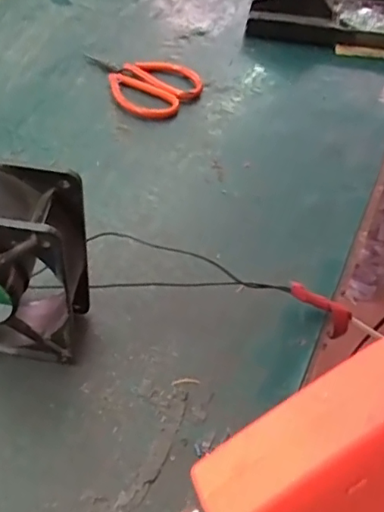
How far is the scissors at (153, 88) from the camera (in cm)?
50.4
